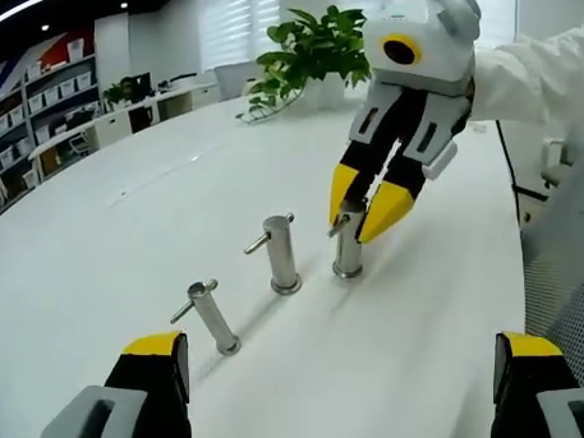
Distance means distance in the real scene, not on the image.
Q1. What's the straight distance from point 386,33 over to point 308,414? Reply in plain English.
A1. Taking depth into account, point 386,33 and point 308,414 are 9.6 inches apart.

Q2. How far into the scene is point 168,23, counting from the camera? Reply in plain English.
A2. The depth of point 168,23 is 142.0 inches.

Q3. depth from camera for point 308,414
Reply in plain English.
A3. Measured from the camera, point 308,414 is 5.3 inches away.

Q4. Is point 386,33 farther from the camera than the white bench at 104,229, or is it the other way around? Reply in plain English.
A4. Between point 386,33 and the white bench at 104,229, the object deeper in the scene is the white bench at 104,229.

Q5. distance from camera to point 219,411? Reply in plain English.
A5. The camera depth at point 219,411 is 5.5 inches.

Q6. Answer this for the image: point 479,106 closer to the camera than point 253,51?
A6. yes

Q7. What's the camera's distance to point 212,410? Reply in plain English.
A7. Point 212,410 is at a depth of 5.5 inches.

